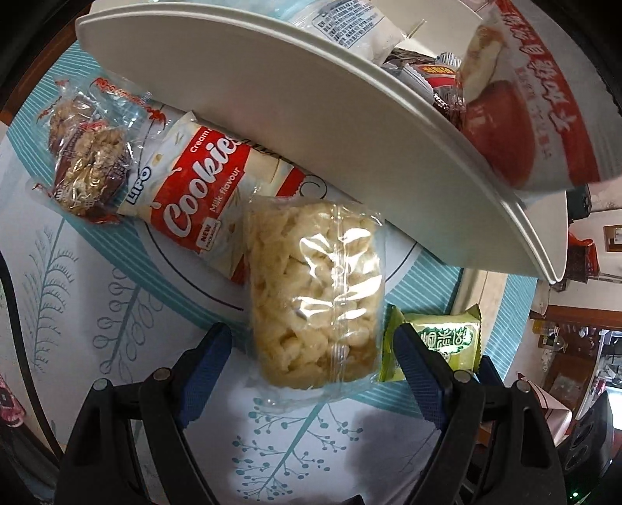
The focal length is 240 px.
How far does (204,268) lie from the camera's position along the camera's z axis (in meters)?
0.10

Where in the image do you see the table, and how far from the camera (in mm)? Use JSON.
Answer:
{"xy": [117, 311], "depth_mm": 83}

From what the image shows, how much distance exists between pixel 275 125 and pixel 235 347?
9.7cm

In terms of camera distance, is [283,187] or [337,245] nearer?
[337,245]

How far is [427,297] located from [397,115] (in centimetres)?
10.0

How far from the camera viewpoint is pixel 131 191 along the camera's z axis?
0.09 m

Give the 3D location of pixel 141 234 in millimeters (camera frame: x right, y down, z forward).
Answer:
(-75, -13, 87)

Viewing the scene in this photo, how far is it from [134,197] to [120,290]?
0.04 metres

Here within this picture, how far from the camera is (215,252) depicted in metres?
0.10

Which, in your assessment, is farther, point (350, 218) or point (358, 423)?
point (358, 423)

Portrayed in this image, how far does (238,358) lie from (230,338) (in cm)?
1.1

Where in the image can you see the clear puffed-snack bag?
[315, 288]

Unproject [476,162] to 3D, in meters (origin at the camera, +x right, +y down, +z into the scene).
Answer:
(0.050, -0.030, 0.054)

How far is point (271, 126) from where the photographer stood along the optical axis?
0.09m

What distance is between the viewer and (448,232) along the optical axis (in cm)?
9.7

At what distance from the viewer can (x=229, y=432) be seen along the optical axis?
95 mm

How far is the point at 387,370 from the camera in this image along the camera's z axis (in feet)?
0.35

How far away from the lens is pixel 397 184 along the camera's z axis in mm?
88
